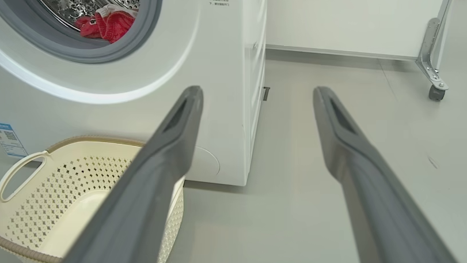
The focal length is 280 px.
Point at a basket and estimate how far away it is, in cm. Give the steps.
Pixel: (33, 221)
Opposite edges: (9, 251), (90, 136)
Size in pixels = sqrt((90 - 9)^2 + (251 - 136)^2) = 141 px
Actual size: about 23.4 cm
Distance from the camera = focal length * actual size / size in pixels = 280 * 23.4 / 141 = 46.5 cm
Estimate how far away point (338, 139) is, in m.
0.088
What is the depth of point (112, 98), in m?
0.527
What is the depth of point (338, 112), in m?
0.101
